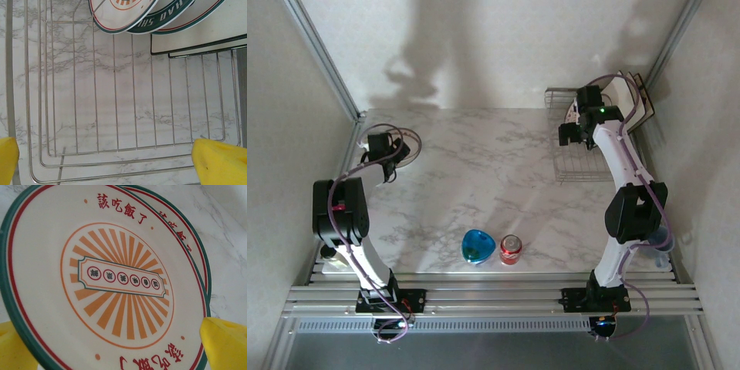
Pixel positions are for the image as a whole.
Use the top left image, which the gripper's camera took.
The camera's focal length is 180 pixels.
Which direction, left or right, aligns the end effector with the square cream plate @ column 211, row 33? Reply in plain English.

Right for the square cream plate @ column 211, row 33.

Determine, in the wrist camera frame, whether the TCP must shift up or down to point straight at the square cream plate @ column 211, row 33. Reply in plain English.

Needs to go up.

Determine the axial distance between the fingertips and the square cream plate @ column 211, row 33. Report lengths in inches. Reply in plain English.

Looks like 5.5 inches.

